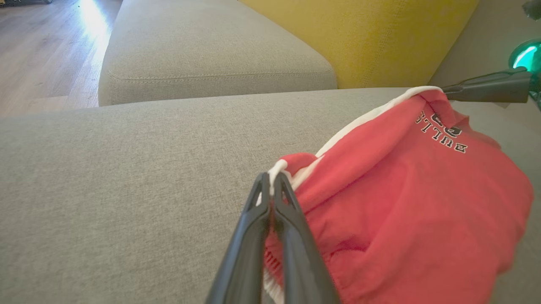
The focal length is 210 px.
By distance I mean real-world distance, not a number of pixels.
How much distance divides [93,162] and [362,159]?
212mm

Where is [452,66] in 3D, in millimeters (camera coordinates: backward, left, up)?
(-594, -547, 287)

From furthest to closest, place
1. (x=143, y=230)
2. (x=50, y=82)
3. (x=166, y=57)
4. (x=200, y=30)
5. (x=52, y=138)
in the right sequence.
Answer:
(x=50, y=82) > (x=200, y=30) > (x=166, y=57) > (x=52, y=138) > (x=143, y=230)

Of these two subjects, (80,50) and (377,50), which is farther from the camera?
(80,50)

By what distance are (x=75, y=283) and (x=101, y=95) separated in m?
0.407

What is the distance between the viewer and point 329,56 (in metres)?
0.620

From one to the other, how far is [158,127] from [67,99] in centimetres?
99.0

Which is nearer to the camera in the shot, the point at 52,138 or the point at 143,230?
the point at 143,230

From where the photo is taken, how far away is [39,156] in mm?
164

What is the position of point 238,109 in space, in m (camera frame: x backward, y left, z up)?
(-0.259, 0.040, 0.065)

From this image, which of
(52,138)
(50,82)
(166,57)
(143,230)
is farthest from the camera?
(50,82)

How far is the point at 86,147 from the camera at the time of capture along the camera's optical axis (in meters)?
0.178

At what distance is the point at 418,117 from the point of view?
206mm

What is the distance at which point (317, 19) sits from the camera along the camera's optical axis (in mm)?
635

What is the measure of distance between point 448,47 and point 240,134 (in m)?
0.708

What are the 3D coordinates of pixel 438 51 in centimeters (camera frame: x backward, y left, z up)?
(-55.4, -47.2, 30.8)

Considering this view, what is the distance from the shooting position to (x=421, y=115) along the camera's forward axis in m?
0.211

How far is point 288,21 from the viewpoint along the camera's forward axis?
2.538 ft

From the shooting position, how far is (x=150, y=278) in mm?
111

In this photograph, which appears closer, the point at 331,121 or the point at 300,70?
the point at 331,121

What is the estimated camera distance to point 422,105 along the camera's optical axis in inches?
8.33

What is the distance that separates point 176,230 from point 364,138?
15.5cm

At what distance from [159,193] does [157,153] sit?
0.046m
